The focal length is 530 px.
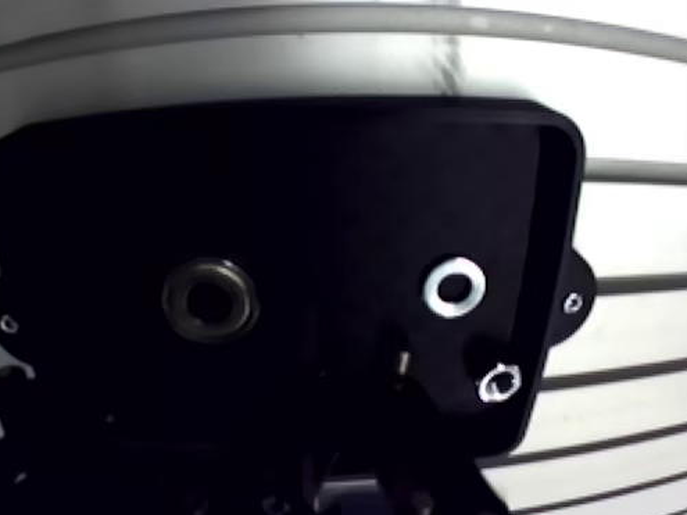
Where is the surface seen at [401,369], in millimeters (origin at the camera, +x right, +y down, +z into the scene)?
(22, 42, 195)

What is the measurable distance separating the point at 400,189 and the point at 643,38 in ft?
0.363

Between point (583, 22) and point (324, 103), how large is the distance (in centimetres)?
9.6

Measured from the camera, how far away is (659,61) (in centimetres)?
16.3

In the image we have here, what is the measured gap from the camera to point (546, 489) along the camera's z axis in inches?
10.25

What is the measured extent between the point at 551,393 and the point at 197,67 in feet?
0.657

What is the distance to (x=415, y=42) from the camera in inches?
6.16

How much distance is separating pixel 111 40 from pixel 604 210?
0.186 metres

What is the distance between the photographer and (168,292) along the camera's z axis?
17.3 cm

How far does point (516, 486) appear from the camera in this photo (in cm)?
25.7

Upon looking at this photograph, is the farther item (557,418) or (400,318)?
(557,418)

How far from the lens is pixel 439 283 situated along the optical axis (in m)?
0.189

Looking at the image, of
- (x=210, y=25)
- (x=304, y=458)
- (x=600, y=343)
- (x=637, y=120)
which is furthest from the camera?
(x=600, y=343)

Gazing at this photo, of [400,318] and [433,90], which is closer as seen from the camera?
[433,90]

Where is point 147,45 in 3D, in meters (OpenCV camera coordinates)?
(-0.061, -0.068, 0.151)

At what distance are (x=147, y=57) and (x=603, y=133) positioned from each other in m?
0.158

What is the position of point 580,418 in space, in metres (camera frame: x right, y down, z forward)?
(0.118, 0.078, 0.236)

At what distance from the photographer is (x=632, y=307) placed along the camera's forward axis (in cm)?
20.9

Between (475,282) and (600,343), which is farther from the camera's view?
(600,343)

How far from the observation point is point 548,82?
16.5cm

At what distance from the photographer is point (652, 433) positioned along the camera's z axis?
0.835 feet

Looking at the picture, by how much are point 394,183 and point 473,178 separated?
1.06 inches

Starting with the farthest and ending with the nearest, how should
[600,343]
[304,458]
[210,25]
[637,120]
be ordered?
1. [600,343]
2. [637,120]
3. [210,25]
4. [304,458]
